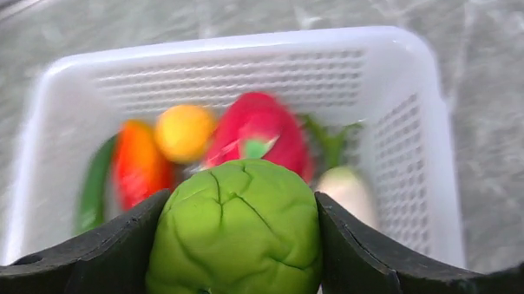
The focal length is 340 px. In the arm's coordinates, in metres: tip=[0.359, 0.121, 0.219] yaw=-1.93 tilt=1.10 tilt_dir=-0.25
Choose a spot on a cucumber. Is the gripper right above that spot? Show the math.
Cucumber: at (94, 186)
Spot straight below the gripper: (241, 201)
Gap right in the picture ≈ -0.188 m
Gap up in the picture ≈ 0.031 m
Picture right, in the arm's axes = (cos(yaw), sin(yaw)) = (cos(-1.93), sin(-1.93)) = (-0.352, -0.936)
Picture up, in the arm's axes = (-sin(yaw), cos(yaw)) = (0.936, -0.352)
Move = gap right * picture right + gap up * picture up = -0.188 * (-0.352, -0.936) + 0.031 * (0.936, -0.352) = (0.095, 0.165) m
Goal = tip + move = (0.359, 0.121) + (0.095, 0.165) = (0.454, 0.286) m
Distance to move = sqrt(0.095^2 + 0.165^2) = 0.190 m
Lined up (within 0.02 m)? 0.190 >= 0.02, so no
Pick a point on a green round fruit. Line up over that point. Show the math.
Green round fruit: at (233, 273)
Spot straight below the gripper: (241, 201)
Gap right in the picture ≈ 0.009 m (as if seen from straight overhead; perspective puts the point's pixel left of the landing spot)
Gap up in the picture ≈ -0.026 m
Picture right, in the arm's axes = (cos(yaw), sin(yaw)) = (cos(-1.93), sin(-1.93)) = (-0.352, -0.936)
Picture up, in the arm's axes = (-sin(yaw), cos(yaw)) = (0.936, -0.352)
Move = gap right * picture right + gap up * picture up = 0.009 * (-0.352, -0.936) + (-0.026) * (0.936, -0.352) = (-0.028, 0.001) m
Goal = tip + move = (0.359, 0.121) + (-0.028, 0.001) = (0.331, 0.122) m
Distance to move = sqrt((-0.028)^2 + 0.001^2) = 0.028 m
Lined up to begin with (within 0.02 m)? 0.028 >= 0.02, so no
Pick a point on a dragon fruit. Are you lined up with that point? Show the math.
Dragon fruit: at (259, 130)
Spot straight below the gripper: (241, 201)
Gap right in the picture ≈ -0.016 m (as if seen from straight overhead; perspective puts the point's pixel right of the landing spot)
Gap up in the picture ≈ 0.068 m
Picture right, in the arm's axes = (cos(yaw), sin(yaw)) = (cos(-1.93), sin(-1.93)) = (-0.352, -0.936)
Picture up, in the arm's axes = (-sin(yaw), cos(yaw)) = (0.936, -0.352)
Move = gap right * picture right + gap up * picture up = -0.016 * (-0.352, -0.936) + 0.068 * (0.936, -0.352) = (0.069, -0.009) m
Goal = tip + move = (0.359, 0.121) + (0.069, -0.009) = (0.428, 0.112) m
Distance to move = sqrt(0.069^2 + (-0.009)^2) = 0.070 m
Lined up (within 0.02 m)? 0.070 >= 0.02, so no
